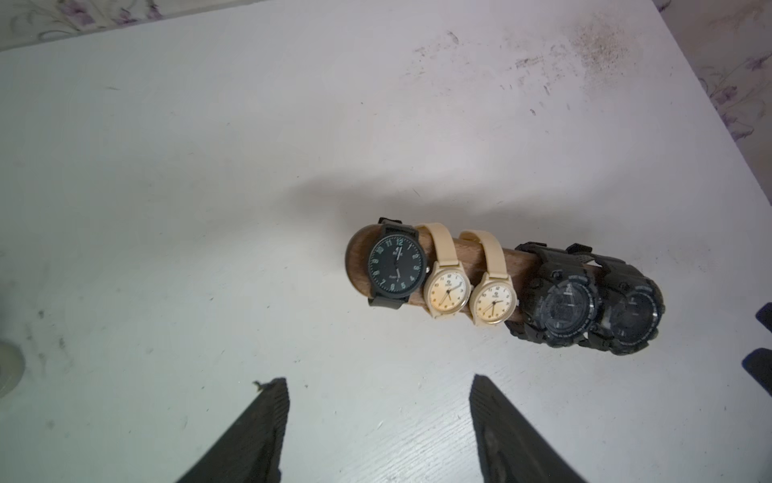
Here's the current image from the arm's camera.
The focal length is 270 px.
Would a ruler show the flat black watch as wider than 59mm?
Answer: No
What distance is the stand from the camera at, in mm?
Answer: Approximately 191mm
